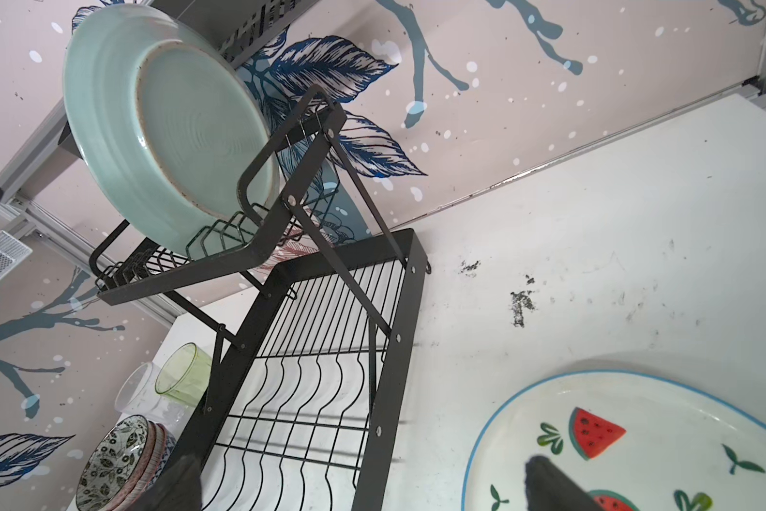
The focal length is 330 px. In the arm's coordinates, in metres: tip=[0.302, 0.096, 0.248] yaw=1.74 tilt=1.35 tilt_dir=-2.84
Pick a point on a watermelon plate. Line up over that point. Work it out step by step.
Watermelon plate: pixel (679, 452)
Spot straight below the gripper: below the image
Offset right in the image: about 0.121 m
Offset up in the image: about 0.055 m
Image right, in the arm's axes = (cos(yaw), sin(yaw)) = (cos(1.74), sin(1.74)) = (-0.168, 0.986)
Image up, in the arm's axes = (-sin(yaw), cos(yaw)) = (-0.986, -0.168)
Move = offset right * image right + offset up * image up = 0.121 * (-0.168, 0.986) + 0.055 * (-0.986, -0.168) = (-0.075, 0.110) m
Goal = tip + move = (0.302, 0.096) + (-0.075, 0.110) = (0.227, 0.206) m
Length of the move = sqrt((-0.075)^2 + 0.110^2) = 0.133 m
Lined up before moving (within 0.02 m)? 0.133 >= 0.02, so no
